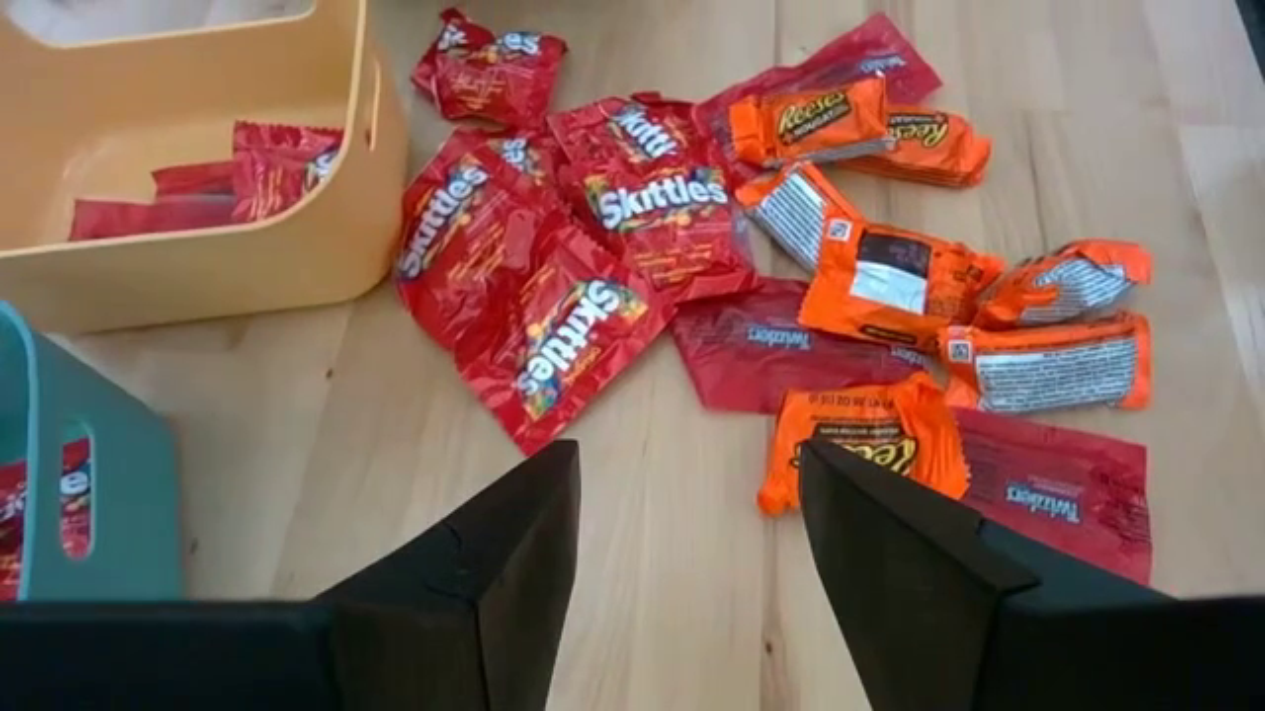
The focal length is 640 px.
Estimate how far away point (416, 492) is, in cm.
25.6
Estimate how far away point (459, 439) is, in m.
0.26
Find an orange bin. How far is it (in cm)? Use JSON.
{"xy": [125, 107], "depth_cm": 31.8}
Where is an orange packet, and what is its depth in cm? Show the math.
Location: (1078, 364)
Opposite edges: (948, 366), (1151, 359)
Size in the image = √((1151 − 948)² + (366 − 359)²) = 203 px
Physical size ≈ 7.6 cm
Depth = focal length × physical size / size in the image = 640 × 7.6 / 203 = 24.0 cm
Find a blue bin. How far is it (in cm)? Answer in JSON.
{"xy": [64, 405], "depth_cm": 20.5}
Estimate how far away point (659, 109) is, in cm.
30.6
